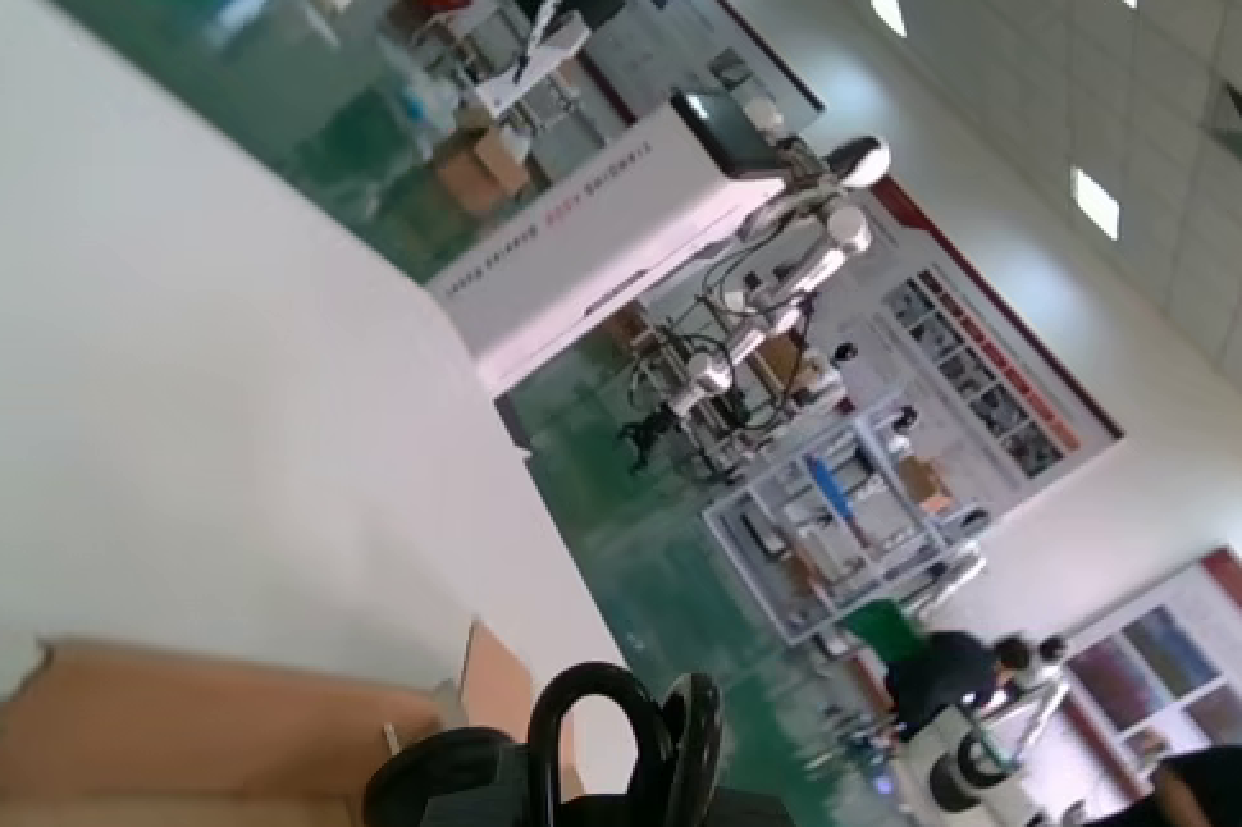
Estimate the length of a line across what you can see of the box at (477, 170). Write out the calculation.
Physical size ≈ 37.4 cm
Opposite edges: (448, 193), (505, 149)
Size in the image = √((505 − 448)² + (193 − 149)²) = 72 px
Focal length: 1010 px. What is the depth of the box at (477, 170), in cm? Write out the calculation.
Depth = focal length × physical size / size in the image = 1010 × 37.4 / 72 = 524.6 cm
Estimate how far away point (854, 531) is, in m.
6.20
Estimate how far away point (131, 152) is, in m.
0.56
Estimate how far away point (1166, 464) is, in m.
6.47
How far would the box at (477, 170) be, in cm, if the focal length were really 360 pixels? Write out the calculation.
Depth = focal length × physical size / size in the image = 360 × 37.4 / 72 = 187.0 cm
